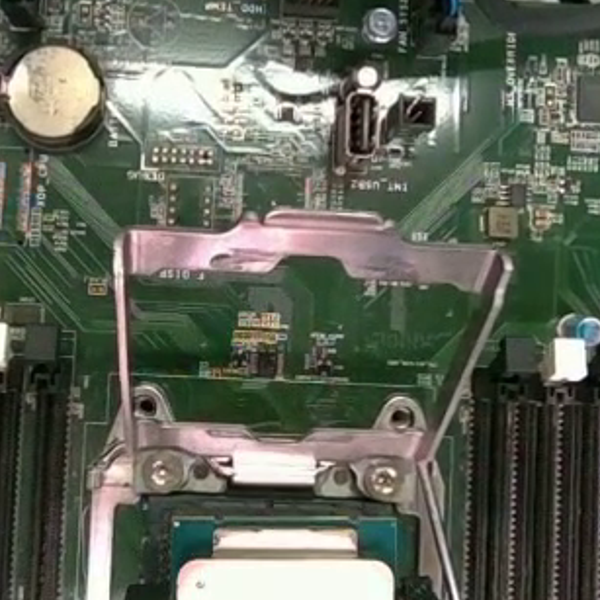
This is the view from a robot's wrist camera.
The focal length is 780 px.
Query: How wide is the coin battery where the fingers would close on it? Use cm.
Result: 2.3
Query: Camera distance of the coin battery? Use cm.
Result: 16.4
